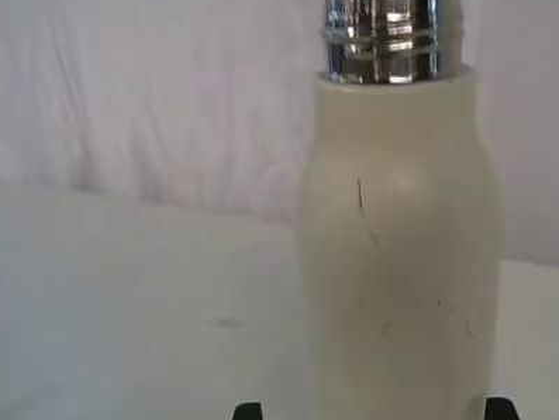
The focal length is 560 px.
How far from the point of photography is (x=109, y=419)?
0.342 m

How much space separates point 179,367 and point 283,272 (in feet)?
0.453

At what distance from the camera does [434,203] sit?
15.2cm

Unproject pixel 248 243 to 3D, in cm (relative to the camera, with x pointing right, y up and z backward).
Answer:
(-2.9, -3.3, -55.4)

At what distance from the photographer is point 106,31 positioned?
0.684 metres

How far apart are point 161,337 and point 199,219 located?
22.6 cm

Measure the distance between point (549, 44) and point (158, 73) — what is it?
427mm

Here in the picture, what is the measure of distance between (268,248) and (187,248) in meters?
0.081

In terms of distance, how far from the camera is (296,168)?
605 mm

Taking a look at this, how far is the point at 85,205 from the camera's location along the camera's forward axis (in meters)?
0.713

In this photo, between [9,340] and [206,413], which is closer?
[206,413]

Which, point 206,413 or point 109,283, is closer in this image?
point 206,413

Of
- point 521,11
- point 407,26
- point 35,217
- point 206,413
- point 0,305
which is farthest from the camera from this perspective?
point 35,217

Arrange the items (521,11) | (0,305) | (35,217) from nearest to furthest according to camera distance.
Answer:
(521,11) < (0,305) < (35,217)

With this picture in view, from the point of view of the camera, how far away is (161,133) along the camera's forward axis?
0.699 meters

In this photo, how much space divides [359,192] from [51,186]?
72.1cm

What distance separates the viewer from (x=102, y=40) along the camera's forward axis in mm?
694

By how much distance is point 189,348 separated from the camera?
0.398 meters

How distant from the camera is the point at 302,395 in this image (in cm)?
33.6

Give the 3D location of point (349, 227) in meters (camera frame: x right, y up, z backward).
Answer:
(0.020, -0.005, -0.158)

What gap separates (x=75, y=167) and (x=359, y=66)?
731mm

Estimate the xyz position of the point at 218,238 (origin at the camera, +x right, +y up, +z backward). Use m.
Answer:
(-0.059, -0.029, -0.569)

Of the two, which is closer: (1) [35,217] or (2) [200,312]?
(2) [200,312]
